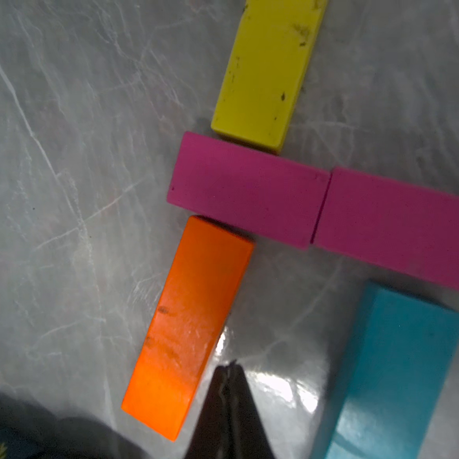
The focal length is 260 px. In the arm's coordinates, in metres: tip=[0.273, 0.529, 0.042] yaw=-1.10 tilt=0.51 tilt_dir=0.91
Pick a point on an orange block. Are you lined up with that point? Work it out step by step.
Orange block: pixel (190, 322)
Where the gripper would land: (232, 349)
Gap right in the image: about -0.015 m
Gap up in the image: about 0.015 m
Image right, in the arm's axes = (cos(yaw), sin(yaw)) = (cos(-1.10), sin(-1.10)) = (0.454, -0.891)
Image up, in the arm's axes = (-sin(yaw), cos(yaw)) = (0.891, 0.454)
Move = gap right * image right + gap up * image up = -0.015 * (0.454, -0.891) + 0.015 * (0.891, 0.454) = (0.007, 0.020) m
Target = tip + move = (0.273, 0.529) + (0.007, 0.020) = (0.280, 0.549) m
Length of the move = sqrt(0.007^2 + 0.020^2) = 0.021 m
Lined up (within 0.02 m)? 0.021 >= 0.02, so no
